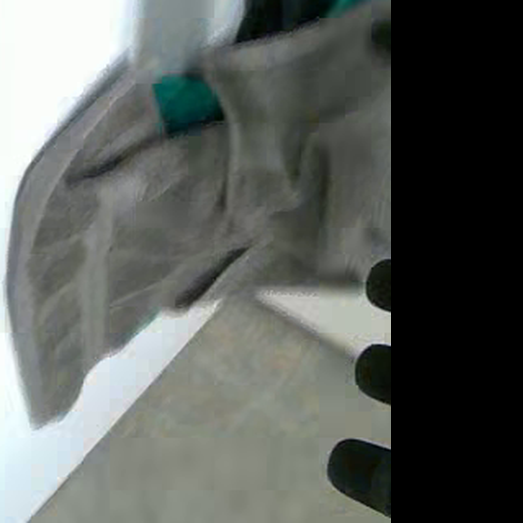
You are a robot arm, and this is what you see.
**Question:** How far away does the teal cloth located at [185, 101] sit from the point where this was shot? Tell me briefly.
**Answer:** Around 18.2 inches.

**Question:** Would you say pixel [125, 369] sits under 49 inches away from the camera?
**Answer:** Yep.

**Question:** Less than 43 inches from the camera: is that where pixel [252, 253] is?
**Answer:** Yep.

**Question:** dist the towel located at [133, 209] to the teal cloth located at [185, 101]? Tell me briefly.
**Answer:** My estimate is 3.4 inches.

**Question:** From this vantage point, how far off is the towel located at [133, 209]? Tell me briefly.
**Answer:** The towel located at [133, 209] sits about 18.4 inches away.

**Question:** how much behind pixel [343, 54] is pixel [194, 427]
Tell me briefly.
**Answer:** Around 13.9 inches, I think.

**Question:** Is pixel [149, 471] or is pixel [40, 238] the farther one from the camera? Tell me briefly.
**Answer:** Pixel [149, 471] is more distant.

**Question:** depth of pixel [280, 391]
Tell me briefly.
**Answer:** Around 35.6 inches.

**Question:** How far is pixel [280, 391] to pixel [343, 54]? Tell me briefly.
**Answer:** Approximately 20.8 inches.

